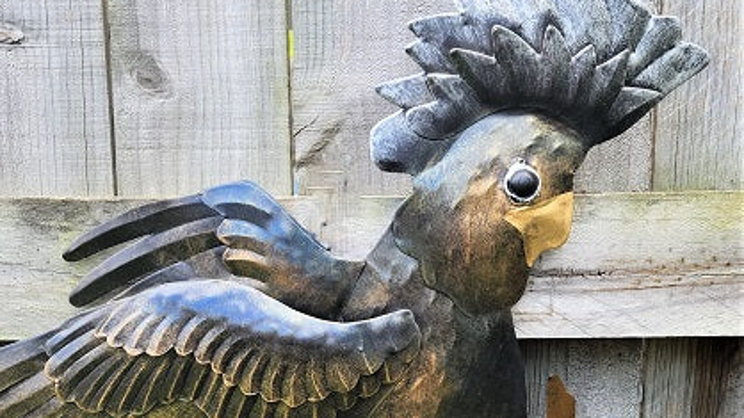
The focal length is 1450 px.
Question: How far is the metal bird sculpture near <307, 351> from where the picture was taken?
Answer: 752 mm.

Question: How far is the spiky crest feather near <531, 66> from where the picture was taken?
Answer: 743 mm.

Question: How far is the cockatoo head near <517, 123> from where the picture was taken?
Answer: 757 mm.

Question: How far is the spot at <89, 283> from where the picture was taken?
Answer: 773 mm.

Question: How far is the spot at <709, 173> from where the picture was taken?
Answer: 828 mm.

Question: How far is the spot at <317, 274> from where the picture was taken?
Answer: 774 mm.

